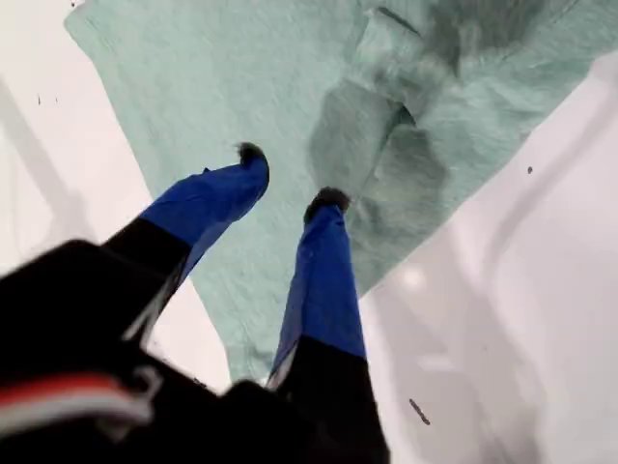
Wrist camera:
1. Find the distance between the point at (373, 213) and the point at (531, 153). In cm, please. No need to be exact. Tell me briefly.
Looks like 8 centimeters.
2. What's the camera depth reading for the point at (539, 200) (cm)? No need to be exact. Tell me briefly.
Depth: 22 centimeters.
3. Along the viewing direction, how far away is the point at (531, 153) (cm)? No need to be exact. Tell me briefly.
21 centimeters from the camera.
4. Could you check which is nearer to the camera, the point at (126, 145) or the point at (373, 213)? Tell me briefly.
The point at (373, 213), it seems.
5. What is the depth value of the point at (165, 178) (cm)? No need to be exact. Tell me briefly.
That's 32 centimeters.
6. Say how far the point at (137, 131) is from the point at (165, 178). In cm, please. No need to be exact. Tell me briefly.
I'd say 4 centimeters.
